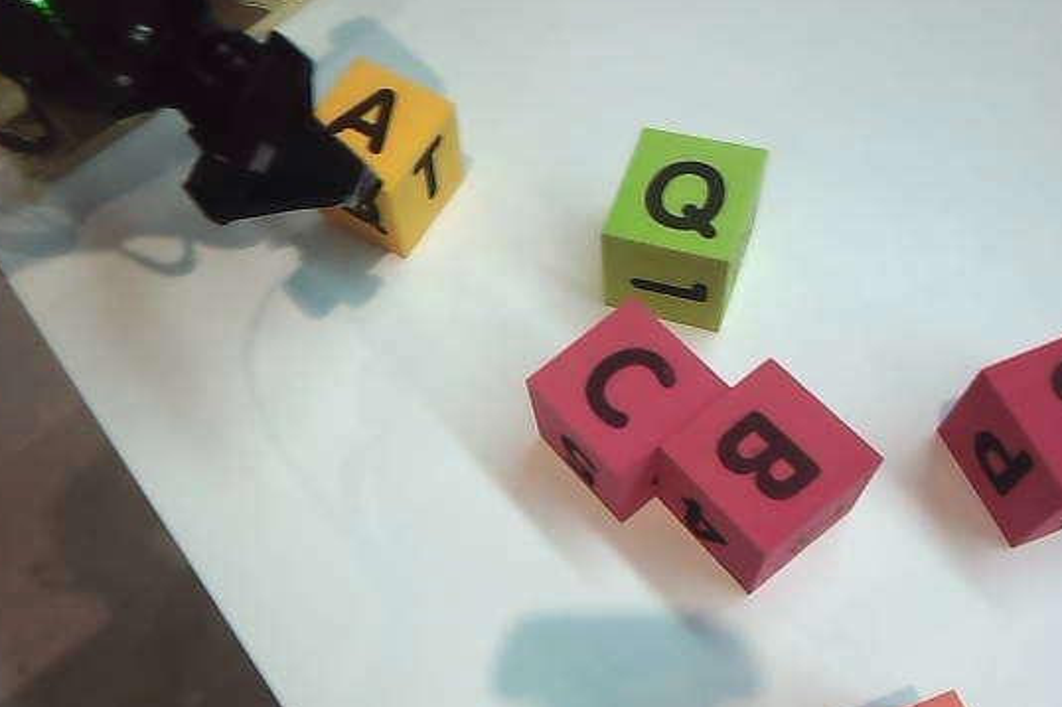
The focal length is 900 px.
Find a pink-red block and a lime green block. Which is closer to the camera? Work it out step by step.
Pink-red block: at (1025, 431), depth ≈ 28.6 cm
Lime green block: at (683, 210), depth ≈ 33.9 cm
Compare the depths: 28.6 < 33.9
Answer: pink-red block
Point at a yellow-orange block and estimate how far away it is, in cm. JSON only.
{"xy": [399, 125], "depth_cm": 37.6}
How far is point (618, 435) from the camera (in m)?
0.31
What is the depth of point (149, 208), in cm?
44.9
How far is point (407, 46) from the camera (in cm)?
46.2
